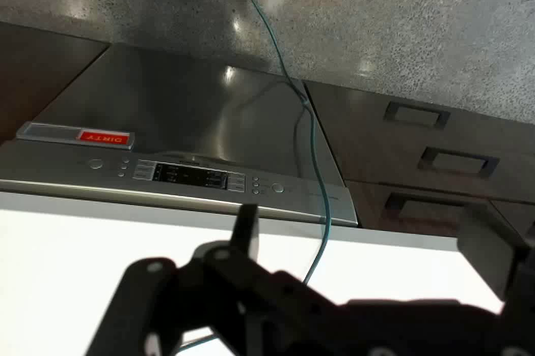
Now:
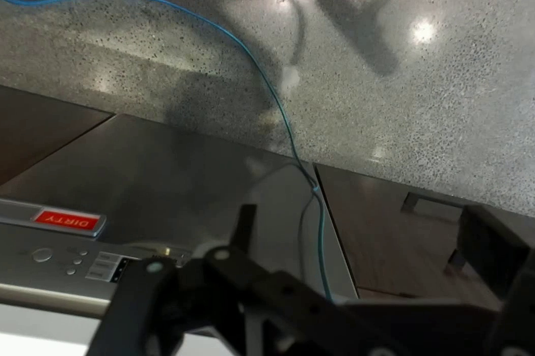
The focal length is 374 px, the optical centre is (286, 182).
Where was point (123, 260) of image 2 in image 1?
[158, 165]
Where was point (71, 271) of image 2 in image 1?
[121, 174]
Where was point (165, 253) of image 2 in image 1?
[192, 159]
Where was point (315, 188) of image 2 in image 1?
[305, 102]
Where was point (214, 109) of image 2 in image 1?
[205, 33]
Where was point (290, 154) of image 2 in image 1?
[280, 73]
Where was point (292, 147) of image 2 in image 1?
[281, 65]
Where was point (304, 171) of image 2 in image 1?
[295, 87]
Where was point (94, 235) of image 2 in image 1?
[129, 148]
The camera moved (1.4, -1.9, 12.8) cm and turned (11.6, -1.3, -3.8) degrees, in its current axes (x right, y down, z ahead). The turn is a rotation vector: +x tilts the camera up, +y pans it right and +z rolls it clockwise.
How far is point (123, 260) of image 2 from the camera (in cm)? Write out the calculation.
In image 1: (158, 165)
Lens distortion: small
Corrected for the turn = (158, 165) rotated by (-11.6, 1.3, 3.8) degrees = (165, 233)
Shift in x = 165 − 123 = 42 px
Pixels from centre = 165 − 286 = -121 px
Depth = (focal length × move right − pixels from centre × move ahead) / shift = (374 × 1.4 − (-121) × 12.8) / 42 = (523.6 − (-1548.8)) / 42 = 2072.4 / 42 = 49.3 cm
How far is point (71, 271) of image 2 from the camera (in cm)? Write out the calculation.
In image 1: (121, 174)
Lens distortion: small
Corrected for the turn = (121, 174) rotated by (-11.6, 1.3, 3.8) degrees = (127, 239)
Shift in x = 127 − 71 = 56 px
Pixels from centre = 127 − 286 = -159 px
Depth = (focal length × move right − pixels from centre × move ahead) / shift = (374 × 1.4 − (-159) × 12.8) / 56 = (523.6 − (-2035.2)) / 56 = 2558.8 / 56 = 45.7 cm
